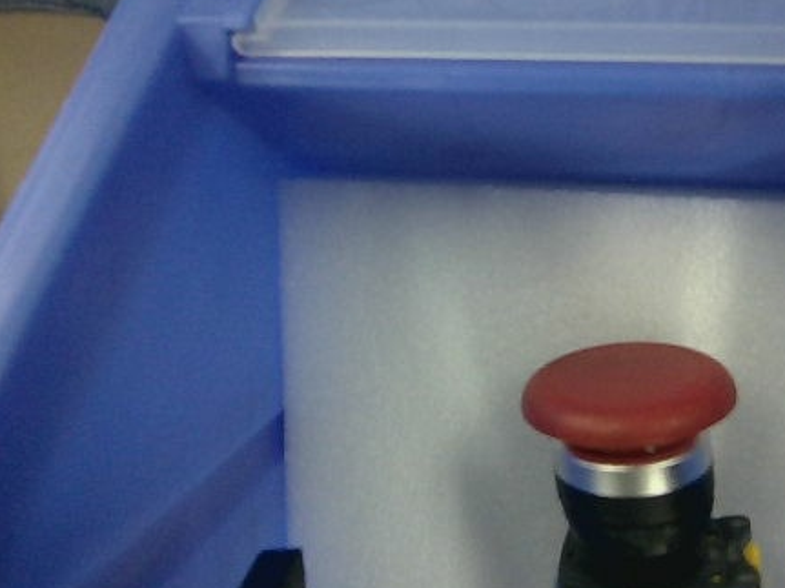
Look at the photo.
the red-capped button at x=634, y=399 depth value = 16.7 cm
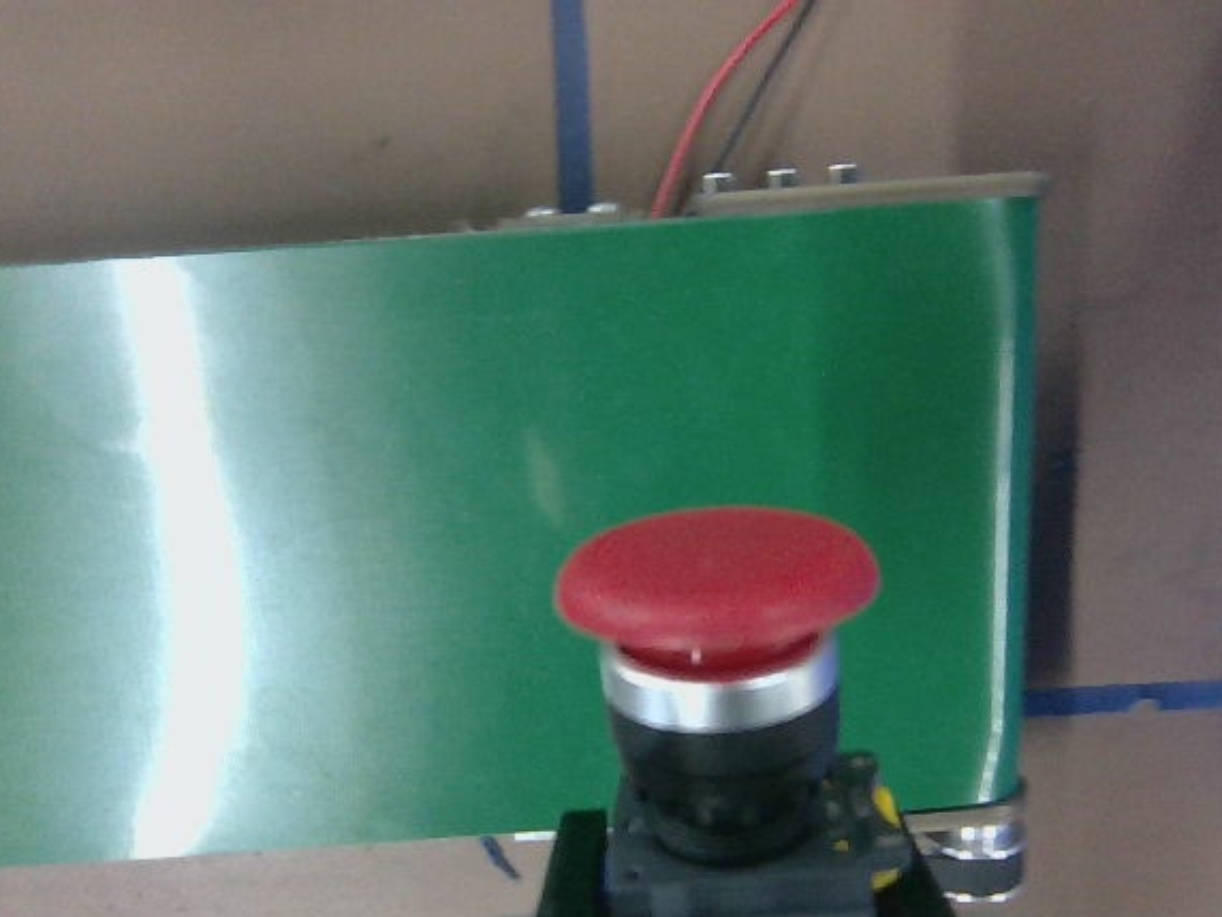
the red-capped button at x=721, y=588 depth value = 14.1 cm
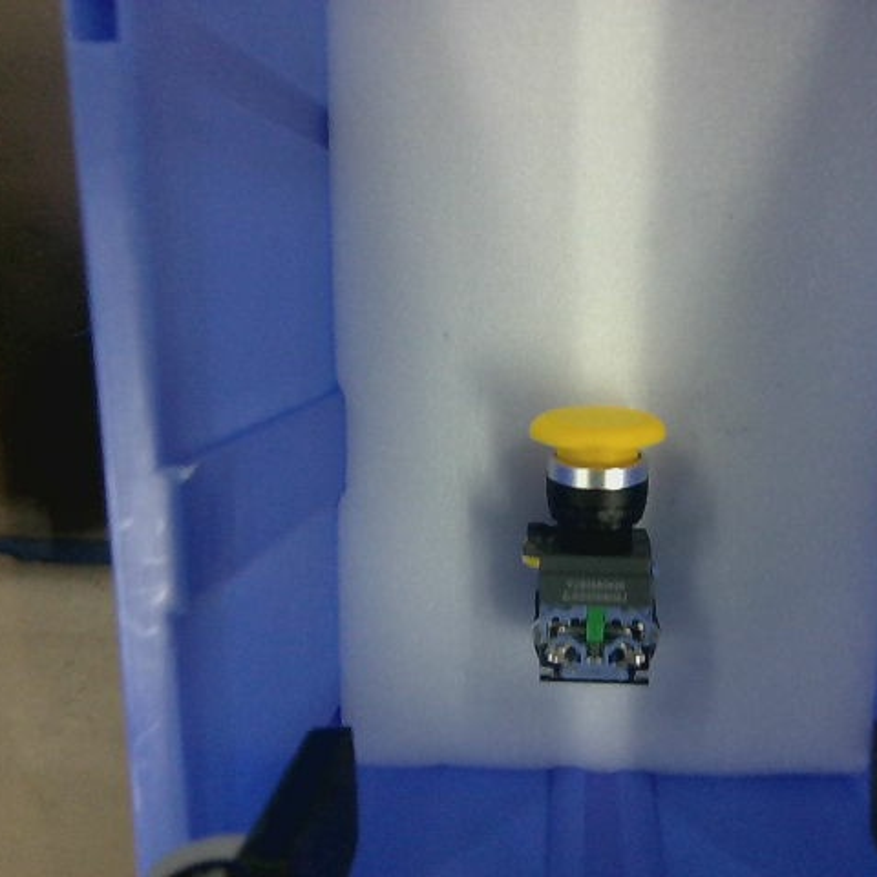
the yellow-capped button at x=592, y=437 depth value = 23.6 cm
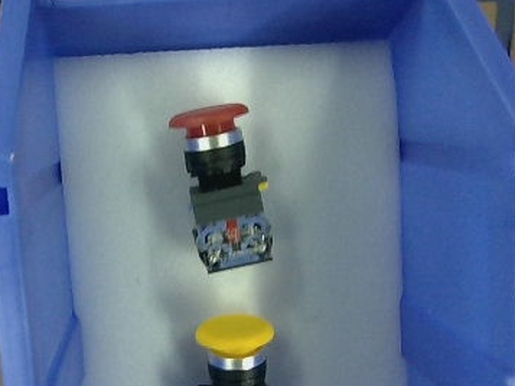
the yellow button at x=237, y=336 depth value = 33.8 cm
